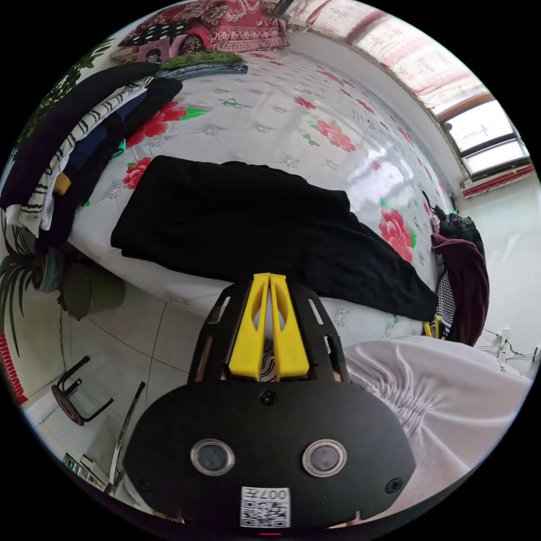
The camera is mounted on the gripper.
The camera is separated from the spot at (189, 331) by 79.0 cm.
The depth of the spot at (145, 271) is 17.4 cm.
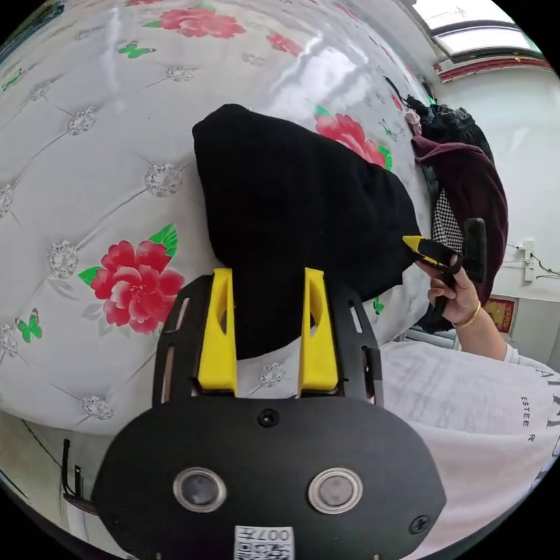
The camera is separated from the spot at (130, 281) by 11.8 cm.
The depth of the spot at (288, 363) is 19.4 cm.
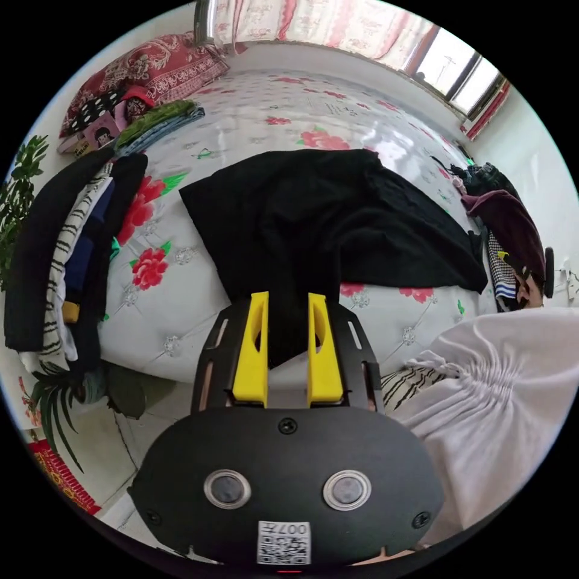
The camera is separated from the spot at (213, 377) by 6.5 cm.
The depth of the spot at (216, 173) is 24.7 cm.
